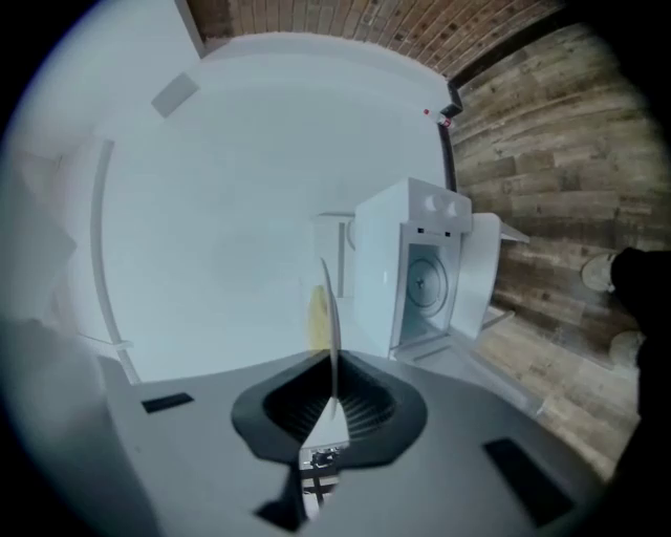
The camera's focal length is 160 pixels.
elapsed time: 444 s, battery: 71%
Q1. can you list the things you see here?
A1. i see a white microwave with its door open, a white surface, a wood-look floor, some brick, part of a person's legs and shoes, something yellow, and the gripper.

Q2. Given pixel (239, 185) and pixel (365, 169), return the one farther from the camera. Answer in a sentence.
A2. It's pixel (365, 169).

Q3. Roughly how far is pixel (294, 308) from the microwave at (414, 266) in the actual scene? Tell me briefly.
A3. roughly 20.0 inches

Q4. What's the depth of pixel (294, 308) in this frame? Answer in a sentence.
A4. It's about 25.2 inches away.

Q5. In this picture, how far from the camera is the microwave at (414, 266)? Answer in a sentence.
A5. I'd estimate 21.9 inches.

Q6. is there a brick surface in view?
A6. yes, there's a brick surface along the top of the photo.

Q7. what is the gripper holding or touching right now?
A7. it doesn't look like it's clearly holding anything, though there's a thin pale piece standing up in front of it.

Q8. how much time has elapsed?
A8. 444 s have elapsed.

